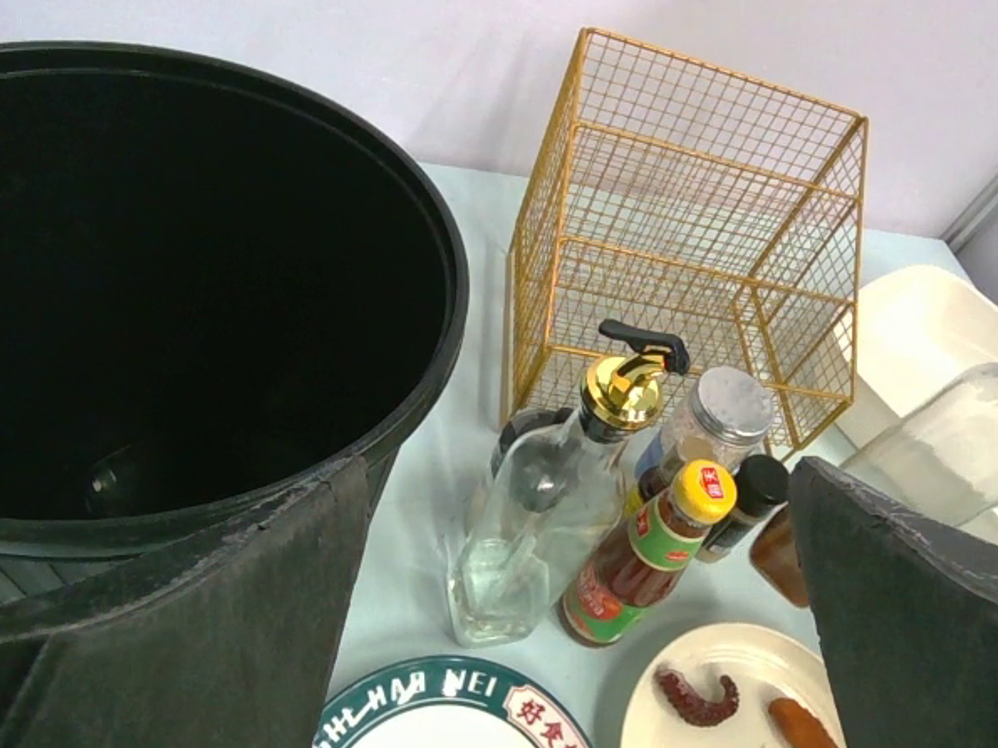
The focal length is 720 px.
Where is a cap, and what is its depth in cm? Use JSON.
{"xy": [701, 488], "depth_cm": 37.4}
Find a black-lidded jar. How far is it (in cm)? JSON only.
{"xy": [760, 477], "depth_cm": 50.9}
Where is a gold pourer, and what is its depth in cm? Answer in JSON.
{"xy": [623, 396], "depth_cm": 29.8}
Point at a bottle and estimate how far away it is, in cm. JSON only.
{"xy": [631, 572], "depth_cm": 42.4}
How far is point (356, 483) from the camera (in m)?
0.141
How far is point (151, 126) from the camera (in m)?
0.331
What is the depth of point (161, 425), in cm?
45.7
